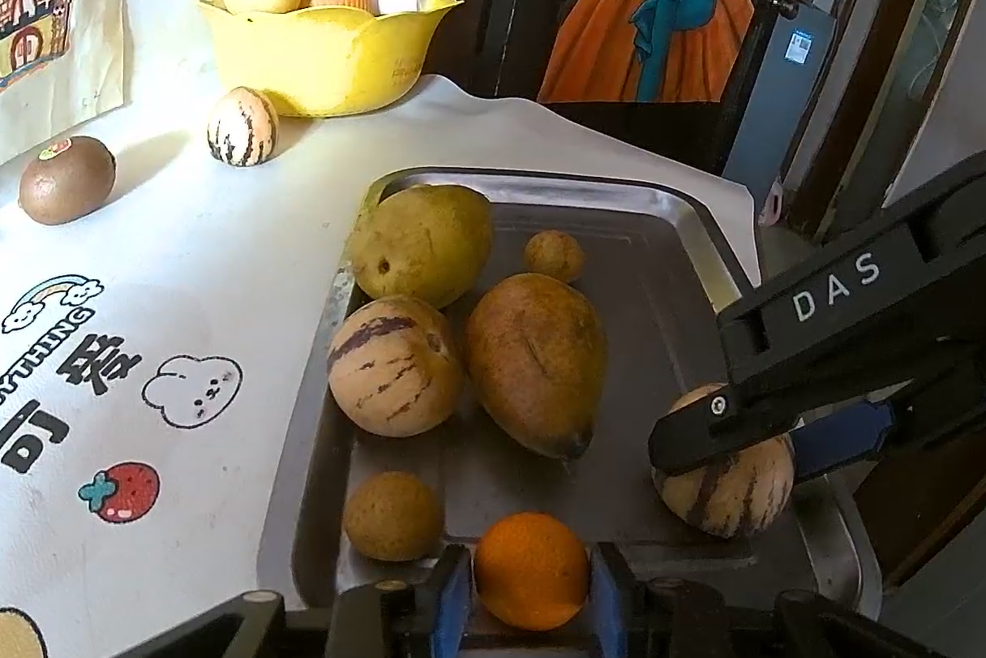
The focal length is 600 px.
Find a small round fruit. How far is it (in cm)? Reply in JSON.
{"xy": [392, 518], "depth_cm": 16.7}
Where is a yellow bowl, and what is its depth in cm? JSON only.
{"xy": [324, 61], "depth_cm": 34.8}
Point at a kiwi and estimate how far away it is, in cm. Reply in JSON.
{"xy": [68, 182], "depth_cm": 24.5}
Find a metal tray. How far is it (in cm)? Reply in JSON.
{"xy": [658, 277], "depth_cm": 31.3}
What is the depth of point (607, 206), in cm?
35.8
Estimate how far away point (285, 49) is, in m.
0.332
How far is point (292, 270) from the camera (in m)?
0.270
